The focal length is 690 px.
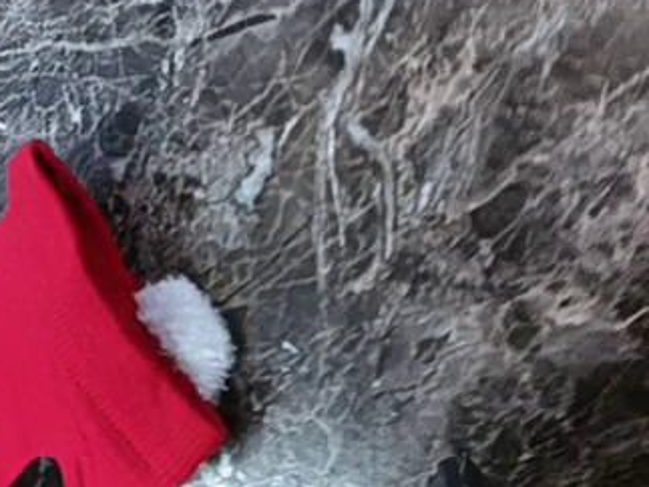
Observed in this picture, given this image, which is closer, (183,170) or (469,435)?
(469,435)

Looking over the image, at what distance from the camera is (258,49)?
13.7 centimetres

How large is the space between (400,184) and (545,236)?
0.028m

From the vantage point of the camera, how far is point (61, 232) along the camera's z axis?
14.0 cm

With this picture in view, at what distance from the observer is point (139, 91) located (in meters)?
0.151

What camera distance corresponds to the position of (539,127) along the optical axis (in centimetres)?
11.2

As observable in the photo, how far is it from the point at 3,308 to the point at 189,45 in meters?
0.080

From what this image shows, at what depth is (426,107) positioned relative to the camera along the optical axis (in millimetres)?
121

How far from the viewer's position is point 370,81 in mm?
126

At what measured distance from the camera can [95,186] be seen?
6.16 inches

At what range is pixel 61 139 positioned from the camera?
0.162 m

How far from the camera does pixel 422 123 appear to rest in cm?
12.1

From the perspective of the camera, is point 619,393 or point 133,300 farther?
point 133,300

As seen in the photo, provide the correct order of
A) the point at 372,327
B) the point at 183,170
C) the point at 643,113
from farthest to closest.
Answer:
the point at 183,170 → the point at 372,327 → the point at 643,113

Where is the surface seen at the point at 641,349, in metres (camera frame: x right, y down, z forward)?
(0.051, 0.017, 0.103)

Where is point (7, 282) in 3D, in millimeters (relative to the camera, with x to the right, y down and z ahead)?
(-78, 10, 157)

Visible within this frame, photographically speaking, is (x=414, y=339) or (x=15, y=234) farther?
(x=15, y=234)

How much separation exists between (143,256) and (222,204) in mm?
24

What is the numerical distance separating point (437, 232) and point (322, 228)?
22 mm

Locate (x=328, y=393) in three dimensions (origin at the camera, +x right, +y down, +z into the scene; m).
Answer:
(0.001, 0.028, 0.128)

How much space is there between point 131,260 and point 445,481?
0.098m

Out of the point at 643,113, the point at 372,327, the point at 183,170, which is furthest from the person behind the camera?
the point at 183,170
